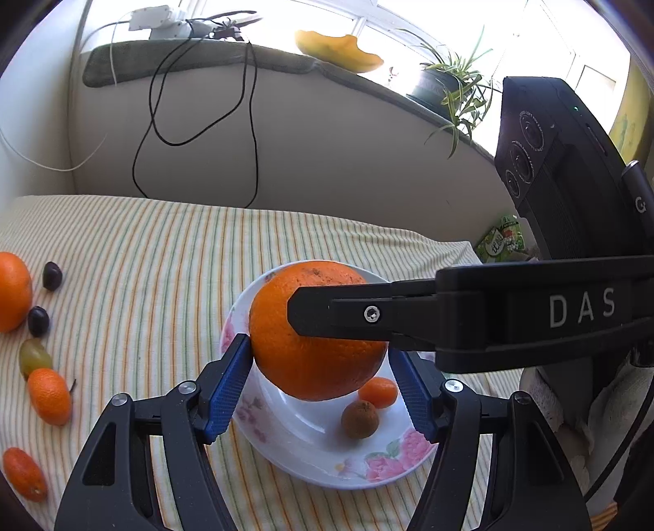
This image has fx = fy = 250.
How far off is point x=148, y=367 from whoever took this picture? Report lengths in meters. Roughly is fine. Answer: The estimated depth of point x=148, y=367 from the camera is 0.13 m.
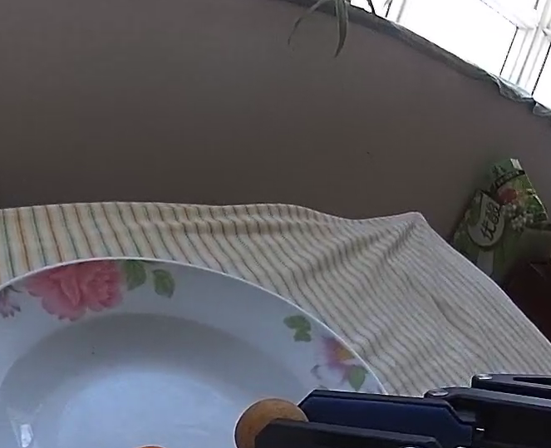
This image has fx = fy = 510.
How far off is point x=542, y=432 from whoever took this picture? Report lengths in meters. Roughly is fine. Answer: The estimated depth of point x=542, y=432 from the camera is 0.14 m.
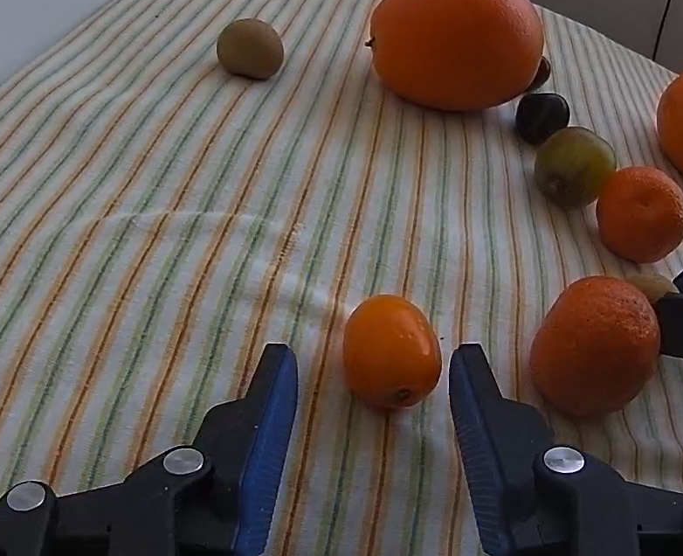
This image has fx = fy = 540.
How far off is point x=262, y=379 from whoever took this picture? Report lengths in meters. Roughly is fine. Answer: The estimated depth of point x=262, y=379 from the camera is 0.11 m.
